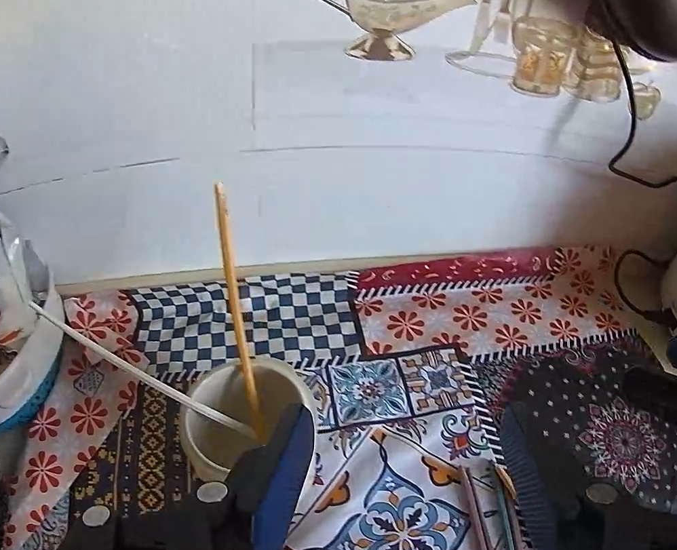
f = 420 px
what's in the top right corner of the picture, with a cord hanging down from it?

a dark rounded object

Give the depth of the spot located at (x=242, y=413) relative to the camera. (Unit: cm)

about 28.1 centimeters

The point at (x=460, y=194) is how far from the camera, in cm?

about 39.8 centimeters

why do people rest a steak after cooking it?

so it keeps its juices

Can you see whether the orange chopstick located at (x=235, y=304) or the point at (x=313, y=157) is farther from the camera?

the point at (x=313, y=157)

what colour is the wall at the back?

the wall is mostly white.

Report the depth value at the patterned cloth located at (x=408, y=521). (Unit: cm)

about 28.2 centimeters

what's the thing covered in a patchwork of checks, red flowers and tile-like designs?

it's a patterned cloth covering the surface.

